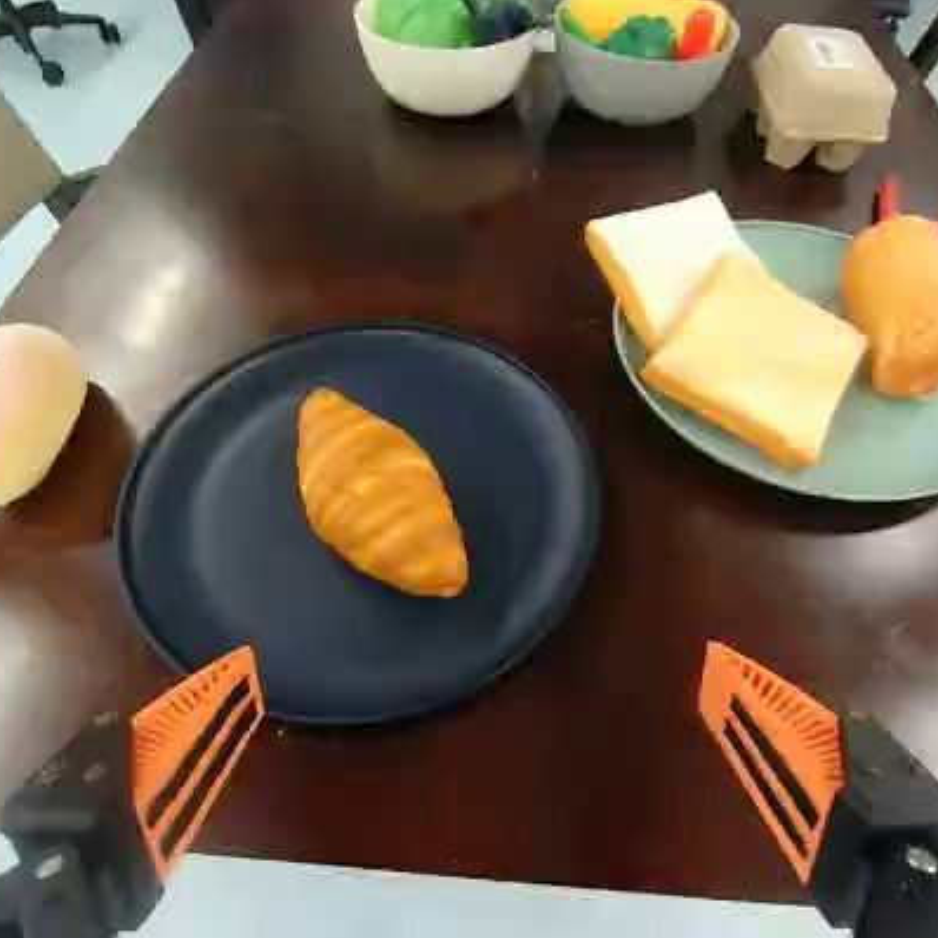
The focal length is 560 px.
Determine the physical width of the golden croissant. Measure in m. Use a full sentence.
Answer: The golden croissant is approximately 0.068 meters in width.
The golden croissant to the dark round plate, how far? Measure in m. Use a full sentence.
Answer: The distance separating the golden croissant and the dark round plate is roughly 0.117 meters.
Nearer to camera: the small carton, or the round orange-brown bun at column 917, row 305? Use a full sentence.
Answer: The nearer to the camera, of the small carton and the round orange-brown bun at column 917, row 305, is the round orange-brown bun.
